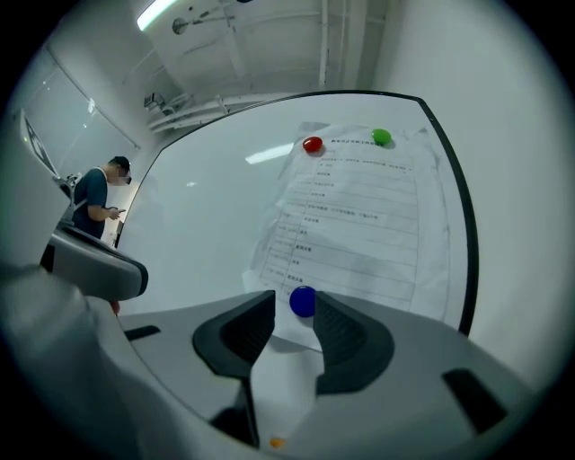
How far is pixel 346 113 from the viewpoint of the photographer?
0.20 m

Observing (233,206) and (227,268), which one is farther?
(233,206)

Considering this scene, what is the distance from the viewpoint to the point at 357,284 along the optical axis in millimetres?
110

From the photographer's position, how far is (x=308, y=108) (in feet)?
0.77

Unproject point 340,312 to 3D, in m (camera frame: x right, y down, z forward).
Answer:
(0.027, 0.046, 0.064)

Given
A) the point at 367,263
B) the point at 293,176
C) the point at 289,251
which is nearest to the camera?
the point at 367,263

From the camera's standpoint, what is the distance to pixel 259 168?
202 millimetres

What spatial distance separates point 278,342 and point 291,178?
195mm

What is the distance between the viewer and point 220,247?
0.17 metres

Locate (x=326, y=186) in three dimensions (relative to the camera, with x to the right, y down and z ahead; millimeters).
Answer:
(43, -48, 156)

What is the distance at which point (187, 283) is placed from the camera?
0.17 meters

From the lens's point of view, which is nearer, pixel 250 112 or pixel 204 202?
pixel 204 202

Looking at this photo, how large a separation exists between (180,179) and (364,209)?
0.42 meters

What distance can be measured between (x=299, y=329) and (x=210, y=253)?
15.0cm

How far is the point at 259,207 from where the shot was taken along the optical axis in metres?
0.17

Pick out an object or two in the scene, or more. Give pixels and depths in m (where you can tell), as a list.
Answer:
- blue magnet [301,301]: 0.110 m
- person [94,201]
- small orange magnet [275,440]

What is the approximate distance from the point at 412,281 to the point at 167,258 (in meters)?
0.37

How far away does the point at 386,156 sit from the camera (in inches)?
5.73
